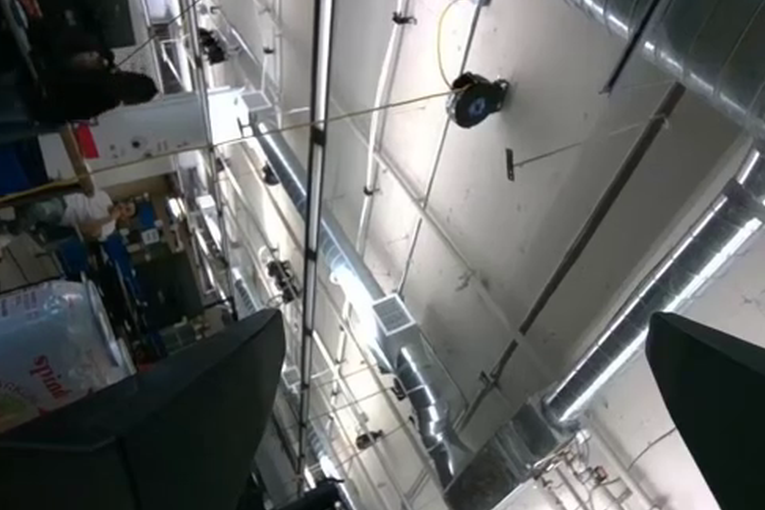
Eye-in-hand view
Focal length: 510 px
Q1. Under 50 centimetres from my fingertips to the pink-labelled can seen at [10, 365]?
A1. Yep

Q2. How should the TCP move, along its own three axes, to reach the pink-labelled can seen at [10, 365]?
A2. Left: 18.3 centimetres, then down: 6.5 centimetres, then forward: 8.4 centimetres

